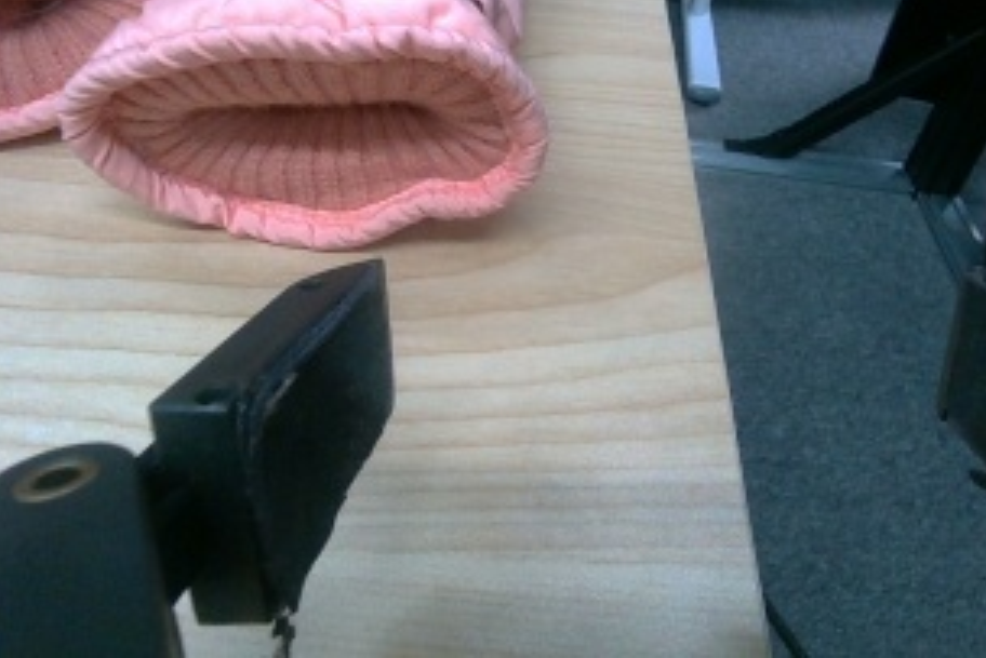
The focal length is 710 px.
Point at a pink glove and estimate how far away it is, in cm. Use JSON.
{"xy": [306, 102], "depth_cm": 14.6}
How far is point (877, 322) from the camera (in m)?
1.038
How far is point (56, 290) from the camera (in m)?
0.151
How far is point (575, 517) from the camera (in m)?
0.128
